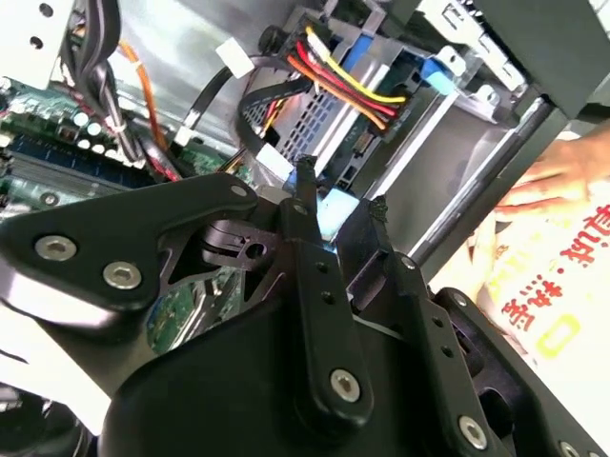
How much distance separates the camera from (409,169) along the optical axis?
275 mm

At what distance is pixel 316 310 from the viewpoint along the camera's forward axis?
0.076m

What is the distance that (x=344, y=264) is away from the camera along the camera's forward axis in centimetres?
13.8

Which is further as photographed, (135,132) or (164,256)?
(135,132)

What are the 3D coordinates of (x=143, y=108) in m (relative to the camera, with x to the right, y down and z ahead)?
(-0.117, -0.087, 0.276)

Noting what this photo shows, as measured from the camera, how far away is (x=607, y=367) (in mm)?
548

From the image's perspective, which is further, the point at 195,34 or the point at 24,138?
the point at 195,34

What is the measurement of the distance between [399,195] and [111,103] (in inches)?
7.58

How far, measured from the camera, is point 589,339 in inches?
21.87

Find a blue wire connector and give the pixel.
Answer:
[335,217]

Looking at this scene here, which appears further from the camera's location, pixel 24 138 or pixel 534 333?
pixel 534 333

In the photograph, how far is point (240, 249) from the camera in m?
0.113

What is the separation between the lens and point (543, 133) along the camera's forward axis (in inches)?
7.86

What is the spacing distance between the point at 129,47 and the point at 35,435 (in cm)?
28.5

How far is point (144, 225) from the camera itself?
0.263ft

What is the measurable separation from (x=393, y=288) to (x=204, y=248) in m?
0.054

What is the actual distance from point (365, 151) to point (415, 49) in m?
0.051

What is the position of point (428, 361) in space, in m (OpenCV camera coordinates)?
(0.026, 0.028, 0.078)
